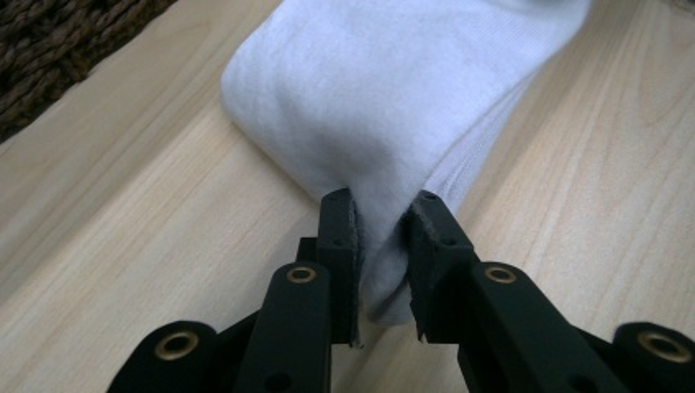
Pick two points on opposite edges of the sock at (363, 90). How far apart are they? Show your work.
Physical span ≈ 8.5 cm
Edge pixels: (257, 29), (484, 161)
Span in pixels = √((484 - 257)² + (161 - 29)²) = 263 px
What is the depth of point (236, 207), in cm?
12.1
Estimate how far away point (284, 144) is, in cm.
10.7
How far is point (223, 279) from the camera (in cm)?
11.3
